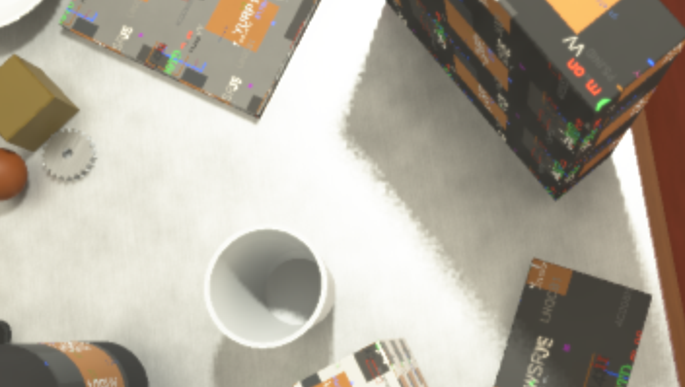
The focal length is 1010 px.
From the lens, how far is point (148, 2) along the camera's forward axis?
31.15 inches

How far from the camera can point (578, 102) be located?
443 millimetres

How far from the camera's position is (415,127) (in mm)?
762

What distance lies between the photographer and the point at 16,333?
0.787 m

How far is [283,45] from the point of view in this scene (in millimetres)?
771
